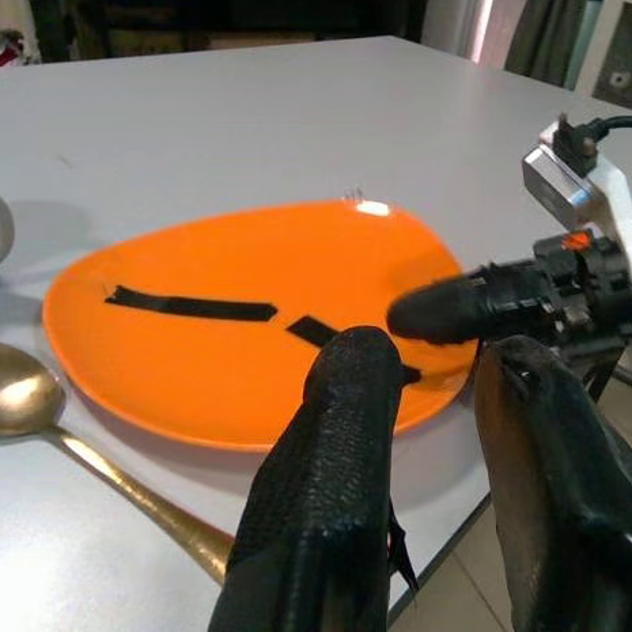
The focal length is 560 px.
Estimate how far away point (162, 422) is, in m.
0.234
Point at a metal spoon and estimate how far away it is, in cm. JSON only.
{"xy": [8, 394], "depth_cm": 24.8}
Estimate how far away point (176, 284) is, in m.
0.328
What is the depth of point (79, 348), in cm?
26.8
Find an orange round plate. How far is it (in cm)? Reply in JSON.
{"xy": [374, 241], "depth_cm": 37.2}
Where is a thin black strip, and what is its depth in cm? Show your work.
Pixel: (243, 311)
Edges: (111, 296), (271, 315)
Size in the image = √((271 - 111)² + (315 - 296)²) = 161 px
Physical size ≈ 8.8 cm
Depth = focal length × physical size / size in the image = 560 × 8.8 / 161 = 30.6 cm
